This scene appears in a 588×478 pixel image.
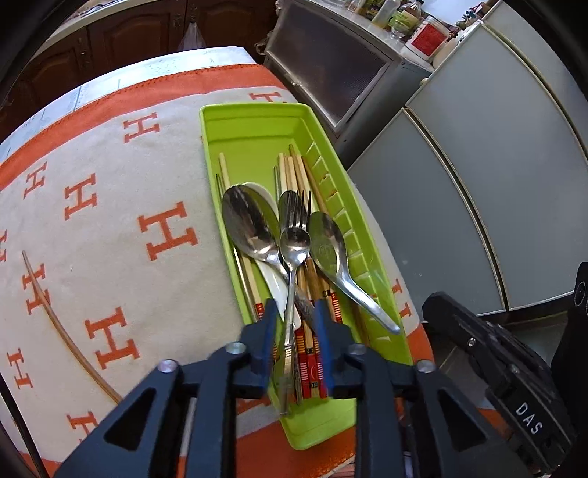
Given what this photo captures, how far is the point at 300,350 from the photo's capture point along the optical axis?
173 millimetres

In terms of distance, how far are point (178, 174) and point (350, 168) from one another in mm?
598

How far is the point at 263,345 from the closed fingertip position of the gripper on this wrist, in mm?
50

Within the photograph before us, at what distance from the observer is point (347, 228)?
20.1 cm

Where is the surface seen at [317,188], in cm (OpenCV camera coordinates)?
(2.5, -6.3, 22.6)

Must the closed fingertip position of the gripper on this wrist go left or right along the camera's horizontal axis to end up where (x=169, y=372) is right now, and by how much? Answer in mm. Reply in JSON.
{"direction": "left", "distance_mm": 42}

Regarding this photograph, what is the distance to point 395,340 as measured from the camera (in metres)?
0.167

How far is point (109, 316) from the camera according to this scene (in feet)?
0.450

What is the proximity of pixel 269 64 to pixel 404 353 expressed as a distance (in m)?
1.089

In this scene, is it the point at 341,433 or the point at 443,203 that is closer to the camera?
the point at 341,433

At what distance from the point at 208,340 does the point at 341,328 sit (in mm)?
116

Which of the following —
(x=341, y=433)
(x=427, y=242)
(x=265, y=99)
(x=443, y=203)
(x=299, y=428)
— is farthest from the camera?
(x=427, y=242)

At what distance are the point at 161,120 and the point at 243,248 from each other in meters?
0.197

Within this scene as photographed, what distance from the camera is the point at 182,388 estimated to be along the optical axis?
0.061 m

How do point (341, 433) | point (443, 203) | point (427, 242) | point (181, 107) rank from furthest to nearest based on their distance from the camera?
point (427, 242), point (443, 203), point (181, 107), point (341, 433)

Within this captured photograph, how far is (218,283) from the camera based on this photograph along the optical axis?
177 mm

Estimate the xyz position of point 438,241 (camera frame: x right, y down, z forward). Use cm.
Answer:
(37.2, -1.9, 48.8)

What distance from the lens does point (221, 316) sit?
0.170m

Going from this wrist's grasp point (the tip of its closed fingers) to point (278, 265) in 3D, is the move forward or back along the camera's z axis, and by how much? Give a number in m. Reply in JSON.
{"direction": "forward", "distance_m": 0.049}

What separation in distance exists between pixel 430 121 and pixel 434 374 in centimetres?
53.3

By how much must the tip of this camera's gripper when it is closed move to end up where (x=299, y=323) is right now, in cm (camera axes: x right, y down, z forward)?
(0.6, 2.4, 4.2)

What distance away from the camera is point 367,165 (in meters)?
0.612

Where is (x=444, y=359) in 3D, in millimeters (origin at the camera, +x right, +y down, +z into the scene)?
(457, 332, 506)

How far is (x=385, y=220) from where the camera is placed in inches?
25.04

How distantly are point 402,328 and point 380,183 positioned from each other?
0.530 metres

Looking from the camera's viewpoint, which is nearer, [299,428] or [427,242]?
[299,428]

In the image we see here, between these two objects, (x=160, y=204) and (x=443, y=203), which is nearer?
(x=160, y=204)
